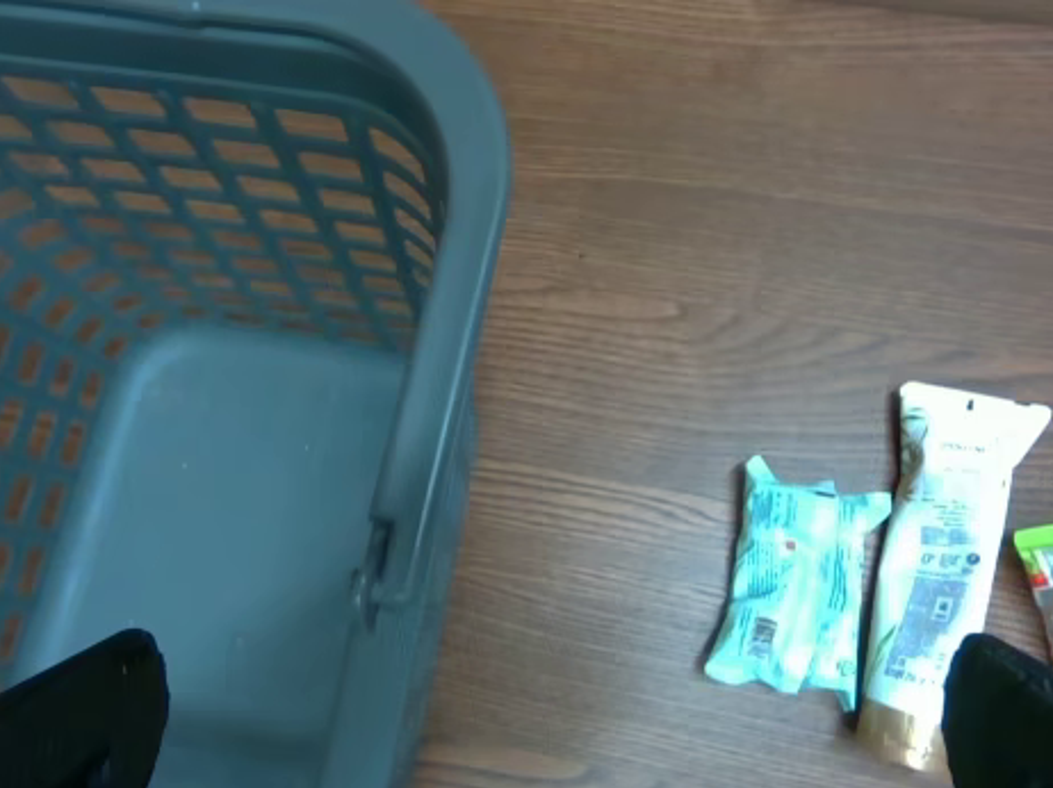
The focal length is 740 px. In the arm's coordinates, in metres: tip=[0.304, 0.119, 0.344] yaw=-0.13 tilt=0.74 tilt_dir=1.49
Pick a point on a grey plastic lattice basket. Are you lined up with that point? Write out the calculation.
Grey plastic lattice basket: at (160, 197)
Where the gripper would land, going straight down: (568, 636)
Error right in the image ~ -0.175 m
Error up in the image ~ 0.184 m
Image right, in the arm's axes = (cos(yaw), sin(yaw)) = (cos(-0.13), sin(-0.13)) = (0.992, -0.130)
Image up, in the arm's axes = (-sin(yaw), cos(yaw)) = (0.130, 0.992)
Move = error right * image right + error up * image up = -0.175 * (0.992, -0.130) + 0.184 * (0.130, 0.992) = (-0.150, 0.205) m
Goal = tip + move = (0.304, 0.119) + (-0.150, 0.205) = (0.154, 0.324) m
Distance to move = sqrt((-0.150)**2 + 0.205**2) = 0.254 m
Lined up (within 0.02 m)? 0.254 >= 0.02, so no
